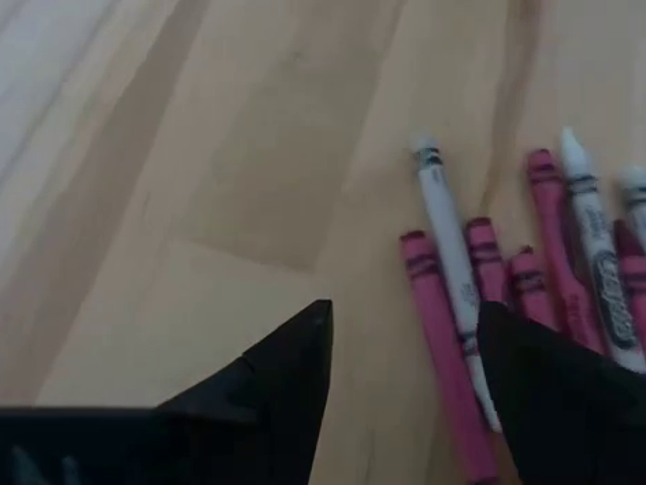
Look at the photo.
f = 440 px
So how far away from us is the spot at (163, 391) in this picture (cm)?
13.0 centimeters
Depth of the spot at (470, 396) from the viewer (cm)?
11.4 centimeters
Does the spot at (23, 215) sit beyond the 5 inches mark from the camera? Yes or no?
yes
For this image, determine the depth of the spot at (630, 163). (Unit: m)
0.139 meters
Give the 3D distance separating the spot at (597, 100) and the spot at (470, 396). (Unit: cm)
11.6 centimeters
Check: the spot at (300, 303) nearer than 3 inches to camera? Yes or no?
no
